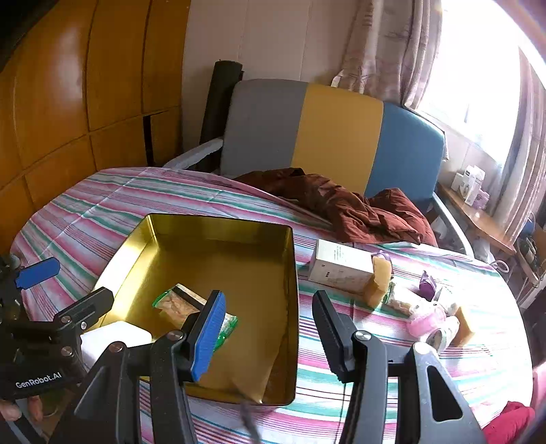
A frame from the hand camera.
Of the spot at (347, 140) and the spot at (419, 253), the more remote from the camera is the spot at (347, 140).
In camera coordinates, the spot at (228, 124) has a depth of 963 millimetres.
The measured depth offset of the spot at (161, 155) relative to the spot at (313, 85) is 399 millimetres.
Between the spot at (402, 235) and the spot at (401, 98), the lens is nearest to the spot at (402, 235).
